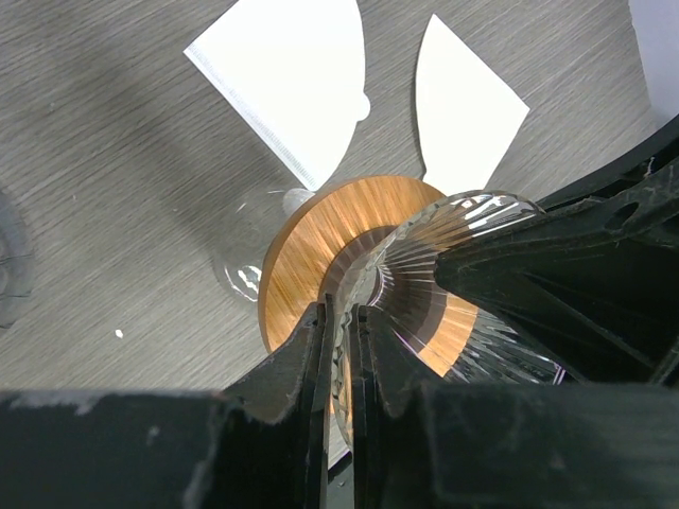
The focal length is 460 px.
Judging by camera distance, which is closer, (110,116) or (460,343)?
(460,343)

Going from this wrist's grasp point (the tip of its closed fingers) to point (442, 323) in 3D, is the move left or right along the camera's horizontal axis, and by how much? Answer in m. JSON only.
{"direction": "right", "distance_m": 0.044}

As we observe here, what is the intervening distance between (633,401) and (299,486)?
0.043 meters

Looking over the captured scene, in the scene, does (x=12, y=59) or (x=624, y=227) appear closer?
(x=624, y=227)

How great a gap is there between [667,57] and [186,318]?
50.9 cm

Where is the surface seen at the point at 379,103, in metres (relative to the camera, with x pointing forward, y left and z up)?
(0.328, -0.029, 0.108)

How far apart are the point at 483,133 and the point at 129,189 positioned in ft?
0.874

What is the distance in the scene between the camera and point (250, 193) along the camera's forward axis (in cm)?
30.0

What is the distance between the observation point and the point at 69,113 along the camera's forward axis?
0.250 meters

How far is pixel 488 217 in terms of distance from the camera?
0.161 metres

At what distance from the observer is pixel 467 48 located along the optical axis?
1.150 ft

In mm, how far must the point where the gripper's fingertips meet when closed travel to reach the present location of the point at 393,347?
50

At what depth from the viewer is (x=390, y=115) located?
334 mm

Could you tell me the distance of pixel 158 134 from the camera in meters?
0.271

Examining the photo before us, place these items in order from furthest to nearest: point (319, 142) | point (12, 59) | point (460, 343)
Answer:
point (319, 142), point (12, 59), point (460, 343)

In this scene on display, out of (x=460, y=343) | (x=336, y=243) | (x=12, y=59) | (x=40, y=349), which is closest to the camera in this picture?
(x=336, y=243)

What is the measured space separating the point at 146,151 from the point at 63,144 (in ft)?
0.138

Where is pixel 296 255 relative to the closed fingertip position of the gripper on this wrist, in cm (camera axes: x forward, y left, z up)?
(1.8, 1.6, 1.8)

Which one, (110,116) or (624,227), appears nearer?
(624,227)

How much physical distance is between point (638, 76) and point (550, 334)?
1.410 feet

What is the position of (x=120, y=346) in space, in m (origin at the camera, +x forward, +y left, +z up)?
(0.283, 0.134, -0.056)

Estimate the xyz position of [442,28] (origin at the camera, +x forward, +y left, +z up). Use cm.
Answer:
(33.9, -7.7, 16.9)

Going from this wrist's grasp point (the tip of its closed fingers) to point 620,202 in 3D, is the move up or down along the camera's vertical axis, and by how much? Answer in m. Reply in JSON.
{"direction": "up", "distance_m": 0.032}

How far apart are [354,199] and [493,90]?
25.5cm

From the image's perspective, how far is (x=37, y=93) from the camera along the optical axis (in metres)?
0.243

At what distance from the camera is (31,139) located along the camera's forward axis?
24.5cm

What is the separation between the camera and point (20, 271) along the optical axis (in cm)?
23.2
